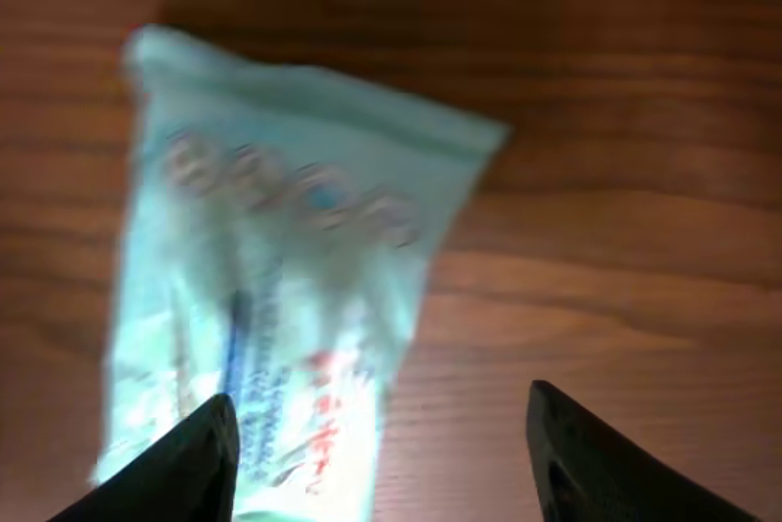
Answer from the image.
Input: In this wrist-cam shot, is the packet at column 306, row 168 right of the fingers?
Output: No
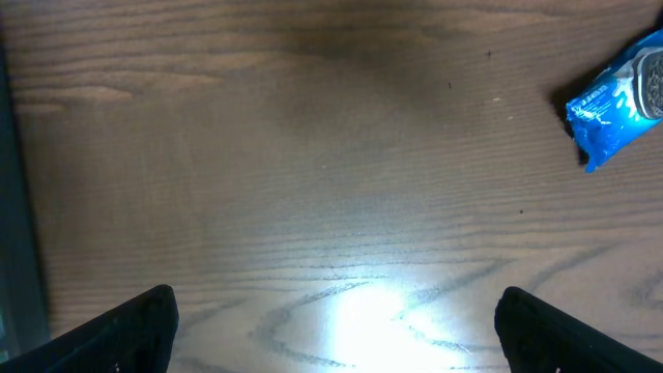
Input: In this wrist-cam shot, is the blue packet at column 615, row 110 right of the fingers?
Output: Yes
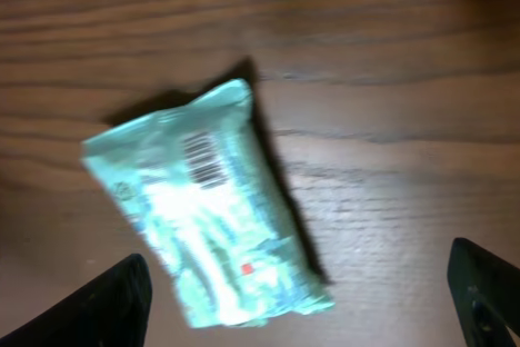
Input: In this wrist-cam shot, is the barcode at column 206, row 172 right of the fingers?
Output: No
